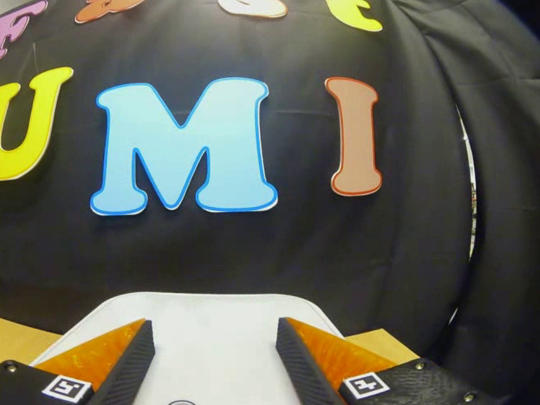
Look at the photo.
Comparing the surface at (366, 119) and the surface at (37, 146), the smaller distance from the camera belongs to the surface at (37, 146).
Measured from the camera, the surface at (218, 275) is 47.1 centimetres away.
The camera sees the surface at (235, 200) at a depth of 44.5 centimetres.
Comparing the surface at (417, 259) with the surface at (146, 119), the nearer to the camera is the surface at (146, 119).
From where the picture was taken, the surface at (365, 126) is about 54.1 centimetres away.
